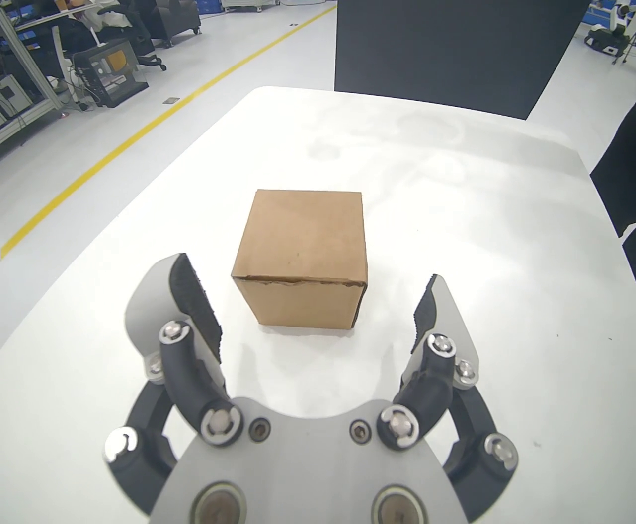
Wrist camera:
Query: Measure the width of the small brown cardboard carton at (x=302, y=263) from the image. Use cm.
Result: 8.1 cm.
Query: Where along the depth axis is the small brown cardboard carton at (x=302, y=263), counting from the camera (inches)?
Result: 5.7 in.
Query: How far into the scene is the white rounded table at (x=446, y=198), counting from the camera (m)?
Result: 0.288 m.
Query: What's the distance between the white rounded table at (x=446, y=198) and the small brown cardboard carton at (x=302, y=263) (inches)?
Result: 9.4 in.
